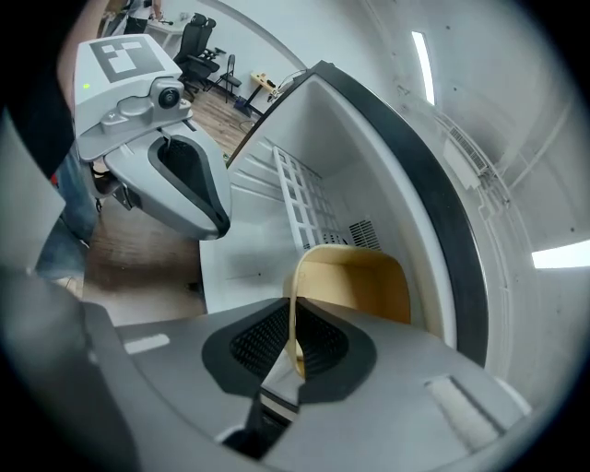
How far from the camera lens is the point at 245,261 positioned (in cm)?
40.6

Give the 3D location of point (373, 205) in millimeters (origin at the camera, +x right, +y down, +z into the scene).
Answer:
(160, -53, 261)

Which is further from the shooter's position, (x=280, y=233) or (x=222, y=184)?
(x=280, y=233)

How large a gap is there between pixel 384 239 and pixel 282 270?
0.297 m

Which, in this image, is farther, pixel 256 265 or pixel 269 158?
pixel 256 265

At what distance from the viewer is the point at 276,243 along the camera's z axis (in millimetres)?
437

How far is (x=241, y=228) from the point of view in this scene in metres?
0.430

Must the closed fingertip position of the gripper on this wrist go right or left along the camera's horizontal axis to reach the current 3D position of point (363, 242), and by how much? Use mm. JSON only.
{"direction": "right", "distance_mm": 149}

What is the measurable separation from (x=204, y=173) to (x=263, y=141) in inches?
5.55

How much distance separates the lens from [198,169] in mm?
95

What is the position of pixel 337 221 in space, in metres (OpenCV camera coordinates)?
(0.098, -0.021, 0.311)

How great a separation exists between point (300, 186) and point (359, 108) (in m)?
0.146

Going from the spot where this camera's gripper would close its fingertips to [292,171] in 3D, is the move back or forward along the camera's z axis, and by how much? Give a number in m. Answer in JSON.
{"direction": "forward", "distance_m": 0.116}

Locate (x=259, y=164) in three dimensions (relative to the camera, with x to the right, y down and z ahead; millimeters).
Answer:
(-66, -123, 240)

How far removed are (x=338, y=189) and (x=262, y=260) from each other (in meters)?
0.313

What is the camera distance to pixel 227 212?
10.2cm

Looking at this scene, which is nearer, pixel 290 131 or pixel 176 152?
pixel 176 152

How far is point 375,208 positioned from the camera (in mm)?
258

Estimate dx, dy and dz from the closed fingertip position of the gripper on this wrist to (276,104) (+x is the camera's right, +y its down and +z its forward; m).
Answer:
(-0.020, -0.231, 0.049)

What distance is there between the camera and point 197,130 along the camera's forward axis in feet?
0.322

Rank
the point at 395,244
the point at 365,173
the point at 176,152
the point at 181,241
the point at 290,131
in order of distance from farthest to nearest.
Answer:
the point at 181,241 > the point at 365,173 > the point at 395,244 > the point at 290,131 > the point at 176,152

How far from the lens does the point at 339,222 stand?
12.20 inches

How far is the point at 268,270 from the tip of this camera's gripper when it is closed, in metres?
0.353

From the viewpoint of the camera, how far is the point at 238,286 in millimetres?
363

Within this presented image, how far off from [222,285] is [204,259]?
8.4 cm

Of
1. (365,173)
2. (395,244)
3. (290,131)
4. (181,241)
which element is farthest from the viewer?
(181,241)

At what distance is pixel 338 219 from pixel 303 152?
0.537 feet
